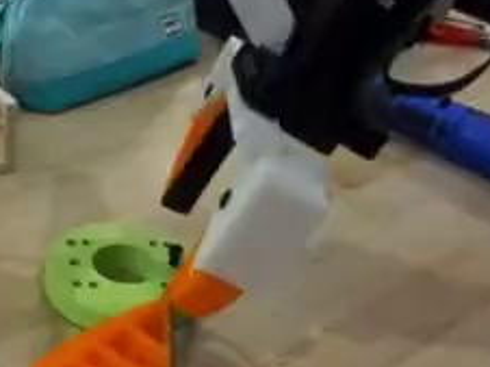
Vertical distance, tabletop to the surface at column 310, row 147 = 0.126 m
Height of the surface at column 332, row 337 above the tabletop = 0.000 m
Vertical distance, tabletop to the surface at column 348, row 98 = 0.150 m
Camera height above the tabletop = 0.283 m
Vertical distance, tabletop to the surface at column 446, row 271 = 0.000 m
